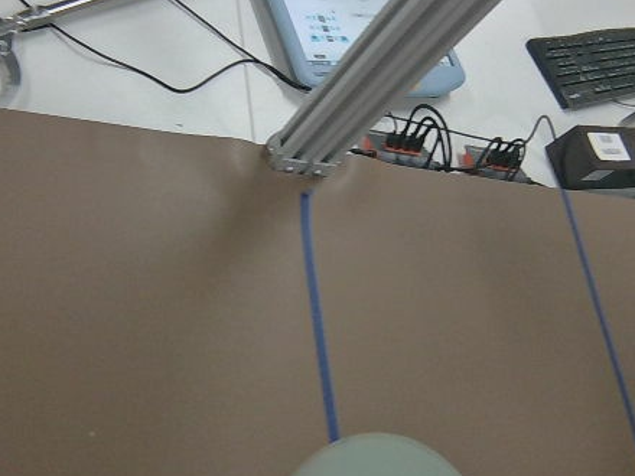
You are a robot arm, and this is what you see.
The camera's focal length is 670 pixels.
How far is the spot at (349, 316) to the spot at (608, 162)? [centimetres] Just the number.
56.5
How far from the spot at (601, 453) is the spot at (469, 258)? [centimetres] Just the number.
28.4
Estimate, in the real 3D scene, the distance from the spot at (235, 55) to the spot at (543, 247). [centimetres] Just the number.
48.6
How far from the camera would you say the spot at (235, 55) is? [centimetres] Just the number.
86.9
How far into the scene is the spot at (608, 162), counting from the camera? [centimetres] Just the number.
101.3
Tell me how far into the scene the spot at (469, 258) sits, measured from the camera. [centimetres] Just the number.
81.8
